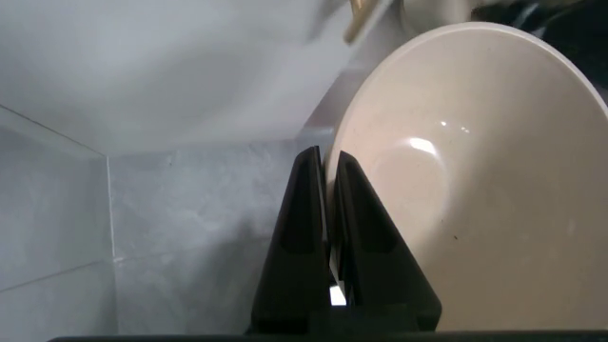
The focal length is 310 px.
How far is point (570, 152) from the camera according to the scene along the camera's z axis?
15.7cm

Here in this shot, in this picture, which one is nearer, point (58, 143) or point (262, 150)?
point (58, 143)

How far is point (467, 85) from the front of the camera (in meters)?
0.158

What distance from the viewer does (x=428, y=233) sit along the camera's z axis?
7.06 inches

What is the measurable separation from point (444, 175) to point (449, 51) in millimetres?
72

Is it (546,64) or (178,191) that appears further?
(178,191)

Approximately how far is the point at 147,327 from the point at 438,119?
29.86 inches

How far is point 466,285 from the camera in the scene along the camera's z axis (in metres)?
0.165

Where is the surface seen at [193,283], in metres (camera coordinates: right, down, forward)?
(-0.255, 0.260, 0.712)

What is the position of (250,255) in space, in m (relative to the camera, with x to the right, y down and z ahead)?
(-0.129, 0.205, 0.749)

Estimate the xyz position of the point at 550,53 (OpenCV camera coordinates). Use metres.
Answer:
(0.109, -0.052, 0.138)

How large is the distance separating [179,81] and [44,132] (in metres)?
0.243

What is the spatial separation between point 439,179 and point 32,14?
0.311 m

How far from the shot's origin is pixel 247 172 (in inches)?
30.19

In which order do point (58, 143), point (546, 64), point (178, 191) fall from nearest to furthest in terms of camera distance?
point (546, 64) < point (58, 143) < point (178, 191)

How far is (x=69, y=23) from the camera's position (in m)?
0.245

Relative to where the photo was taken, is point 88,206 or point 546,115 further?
point 88,206

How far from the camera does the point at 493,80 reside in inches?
6.07

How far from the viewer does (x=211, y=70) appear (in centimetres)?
35.1

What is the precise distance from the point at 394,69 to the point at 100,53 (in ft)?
0.926

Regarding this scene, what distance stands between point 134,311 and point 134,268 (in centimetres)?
9.5

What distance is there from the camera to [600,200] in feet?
0.486

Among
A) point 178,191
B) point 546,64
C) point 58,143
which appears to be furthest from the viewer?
point 178,191
